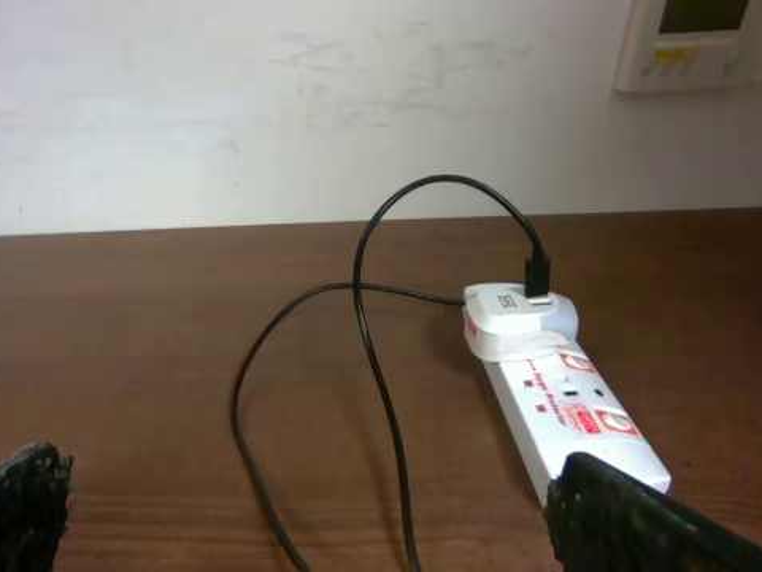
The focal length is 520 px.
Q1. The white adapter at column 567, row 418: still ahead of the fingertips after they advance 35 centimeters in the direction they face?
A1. No.

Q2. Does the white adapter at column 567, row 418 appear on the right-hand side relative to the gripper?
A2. Yes.

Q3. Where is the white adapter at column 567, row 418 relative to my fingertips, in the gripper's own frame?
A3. 14.5 centimeters right; 12.3 centimeters down; 16.8 centimeters forward.

